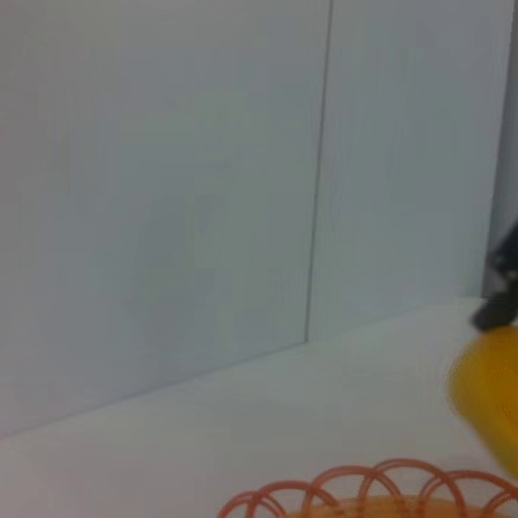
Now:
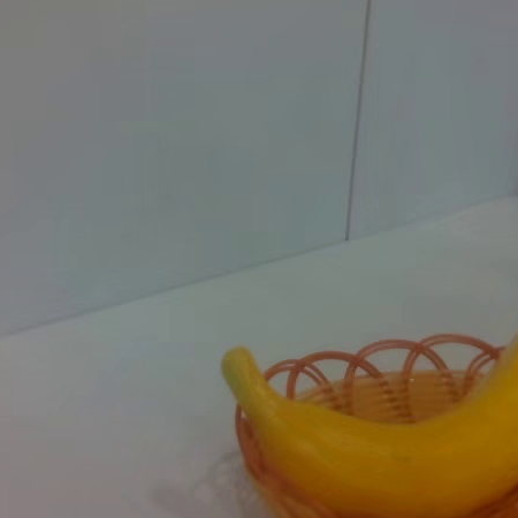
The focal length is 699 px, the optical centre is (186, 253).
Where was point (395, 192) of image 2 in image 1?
[351, 295]
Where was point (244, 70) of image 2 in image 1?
[205, 184]
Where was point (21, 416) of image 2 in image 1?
out of view
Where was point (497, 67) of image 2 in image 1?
[444, 176]
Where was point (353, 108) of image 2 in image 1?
[310, 217]
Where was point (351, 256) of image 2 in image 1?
[310, 360]
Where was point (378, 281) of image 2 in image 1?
[336, 388]
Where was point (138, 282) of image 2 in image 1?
[99, 391]
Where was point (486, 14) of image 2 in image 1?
[432, 128]
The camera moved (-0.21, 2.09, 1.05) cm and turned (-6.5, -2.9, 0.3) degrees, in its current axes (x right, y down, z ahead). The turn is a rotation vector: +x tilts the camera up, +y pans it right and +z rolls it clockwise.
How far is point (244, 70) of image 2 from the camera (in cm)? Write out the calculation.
Match in image 1: (205, 184)
Lens distortion: small
With the camera's turn undone = (205, 184) rotated by (6.5, 2.9, -0.3) degrees = (241, 102)
Shift in y = 102 − 70 = 32 px
Pixels from centre = 102 − 253 = -151 px
Depth = (focal length × move down − pixels from centre × move ahead) / shift = (699 × 2.09 − (-151) × 1.05) / 32 = (1460.91 − (-158.55)) / 32 = 1619.46 / 32 = 50.6 cm
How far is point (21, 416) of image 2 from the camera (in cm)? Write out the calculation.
Match in image 1: out of view, so can't triangulate
Depth by eye ≈ 35.2 cm
